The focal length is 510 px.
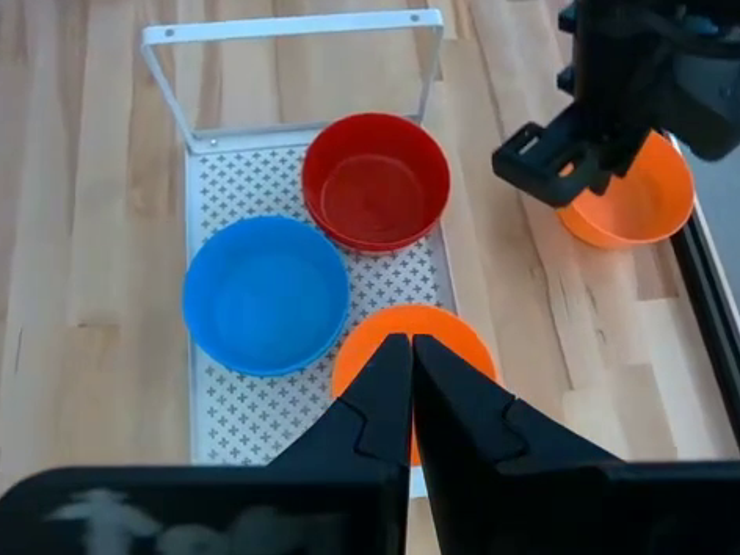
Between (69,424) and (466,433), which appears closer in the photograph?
(466,433)

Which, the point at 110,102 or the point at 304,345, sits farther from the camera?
the point at 110,102

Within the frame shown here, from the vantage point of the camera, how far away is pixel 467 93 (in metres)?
0.512

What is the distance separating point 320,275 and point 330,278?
0.011 metres

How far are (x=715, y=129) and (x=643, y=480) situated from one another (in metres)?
0.297

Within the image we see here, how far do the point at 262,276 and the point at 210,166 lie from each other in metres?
0.124

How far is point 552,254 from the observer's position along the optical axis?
0.460m

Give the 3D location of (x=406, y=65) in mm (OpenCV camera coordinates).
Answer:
(37, -217, 519)

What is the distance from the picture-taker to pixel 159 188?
1.497 ft

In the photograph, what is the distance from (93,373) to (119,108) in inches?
9.81

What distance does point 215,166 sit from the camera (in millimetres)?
465

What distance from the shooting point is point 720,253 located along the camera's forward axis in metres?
1.436

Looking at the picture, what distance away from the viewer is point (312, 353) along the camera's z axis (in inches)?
15.09

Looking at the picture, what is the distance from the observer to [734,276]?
1413 mm

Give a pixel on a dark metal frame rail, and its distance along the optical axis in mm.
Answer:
(729, 356), 422 mm

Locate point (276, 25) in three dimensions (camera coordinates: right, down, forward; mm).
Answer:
(-65, -174, 351)

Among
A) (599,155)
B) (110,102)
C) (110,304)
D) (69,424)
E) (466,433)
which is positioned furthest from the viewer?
(110,102)

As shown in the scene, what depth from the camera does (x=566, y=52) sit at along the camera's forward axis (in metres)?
0.538
